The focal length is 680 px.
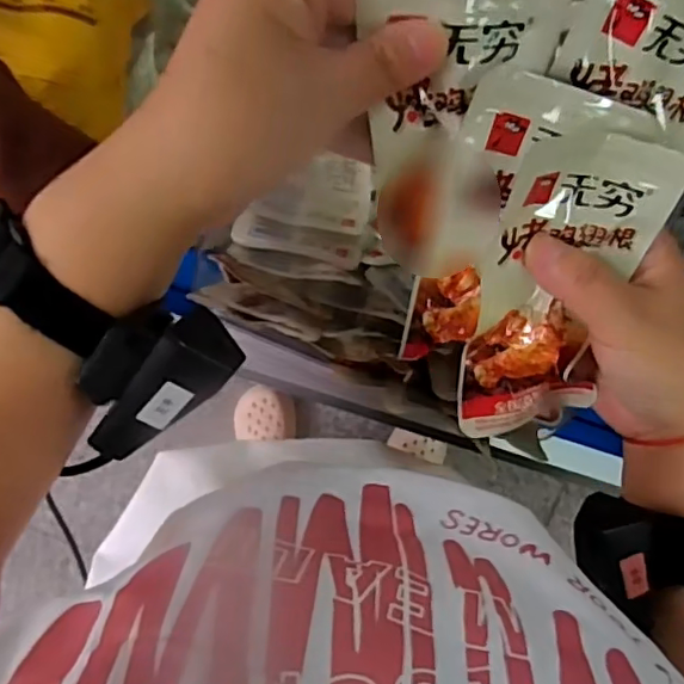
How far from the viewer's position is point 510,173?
0.284m

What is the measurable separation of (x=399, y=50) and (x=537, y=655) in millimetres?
217

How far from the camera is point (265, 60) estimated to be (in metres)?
0.246

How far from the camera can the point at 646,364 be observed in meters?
0.303

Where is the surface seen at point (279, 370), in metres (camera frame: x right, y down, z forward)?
(-0.044, 0.026, 0.509)

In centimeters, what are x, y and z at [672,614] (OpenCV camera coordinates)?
(16.5, 13.7, 31.4)

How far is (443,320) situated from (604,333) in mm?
75

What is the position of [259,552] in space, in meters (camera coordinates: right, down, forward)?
(-0.027, 0.073, 0.225)

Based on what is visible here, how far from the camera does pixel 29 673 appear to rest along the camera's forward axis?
0.185m

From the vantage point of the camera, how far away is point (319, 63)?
0.247m

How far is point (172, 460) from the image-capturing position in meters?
0.457

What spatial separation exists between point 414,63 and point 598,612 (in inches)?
8.27

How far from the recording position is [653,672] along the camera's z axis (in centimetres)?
20.8

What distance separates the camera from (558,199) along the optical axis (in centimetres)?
29.3

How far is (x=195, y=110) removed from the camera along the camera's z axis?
0.812 ft
